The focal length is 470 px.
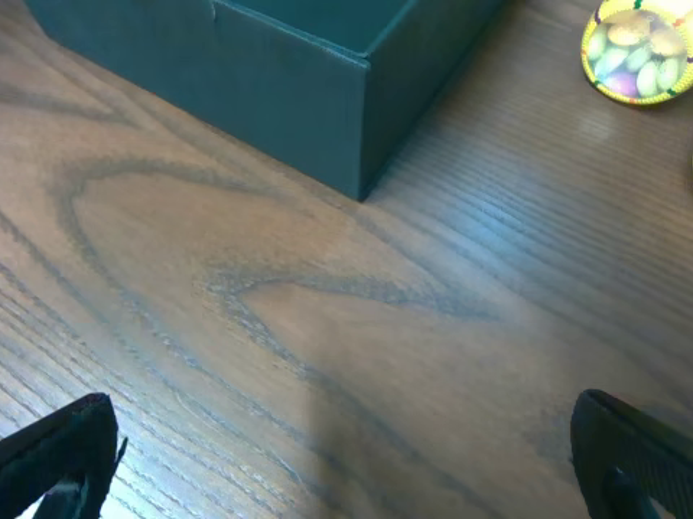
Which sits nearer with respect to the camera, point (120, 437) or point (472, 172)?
point (120, 437)

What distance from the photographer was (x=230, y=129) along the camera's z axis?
219mm

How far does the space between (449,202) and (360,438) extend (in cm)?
10.9

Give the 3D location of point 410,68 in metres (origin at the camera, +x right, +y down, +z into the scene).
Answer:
(0.025, -0.074, 0.182)

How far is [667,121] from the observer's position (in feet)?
0.777

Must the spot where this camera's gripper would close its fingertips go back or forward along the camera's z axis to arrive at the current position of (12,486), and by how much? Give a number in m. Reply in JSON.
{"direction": "back", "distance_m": 0.029}

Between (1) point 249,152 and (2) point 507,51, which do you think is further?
(2) point 507,51

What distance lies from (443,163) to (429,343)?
8.9 centimetres

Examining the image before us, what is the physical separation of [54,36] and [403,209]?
0.209 meters

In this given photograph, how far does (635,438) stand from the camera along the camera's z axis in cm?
7.6

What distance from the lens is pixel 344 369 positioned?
18.0cm

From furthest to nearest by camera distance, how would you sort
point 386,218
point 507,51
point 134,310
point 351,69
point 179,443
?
point 507,51
point 386,218
point 134,310
point 179,443
point 351,69

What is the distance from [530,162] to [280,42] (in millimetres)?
136

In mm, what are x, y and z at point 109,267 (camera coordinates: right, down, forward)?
(-101, 3, 197)

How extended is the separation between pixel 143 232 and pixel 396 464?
0.142 meters

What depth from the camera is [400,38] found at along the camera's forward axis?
0.514 feet

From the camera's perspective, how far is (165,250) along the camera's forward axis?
201 millimetres

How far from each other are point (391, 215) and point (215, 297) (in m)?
0.084

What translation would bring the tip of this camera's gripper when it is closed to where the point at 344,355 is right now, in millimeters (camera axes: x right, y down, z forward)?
(1, 3, 88)

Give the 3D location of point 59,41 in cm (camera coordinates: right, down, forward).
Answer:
(-15.4, -11.7, 24.5)

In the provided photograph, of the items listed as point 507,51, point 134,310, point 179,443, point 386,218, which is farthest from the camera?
point 507,51

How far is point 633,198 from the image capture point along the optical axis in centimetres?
21.7

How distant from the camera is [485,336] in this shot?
0.613ft

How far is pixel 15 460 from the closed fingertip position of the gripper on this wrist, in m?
0.054

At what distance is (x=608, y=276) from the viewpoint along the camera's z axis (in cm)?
19.9

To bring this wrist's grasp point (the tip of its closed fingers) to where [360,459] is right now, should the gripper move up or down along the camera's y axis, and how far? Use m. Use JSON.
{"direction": "down", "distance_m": 0.037}

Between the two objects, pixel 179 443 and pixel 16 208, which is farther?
pixel 16 208
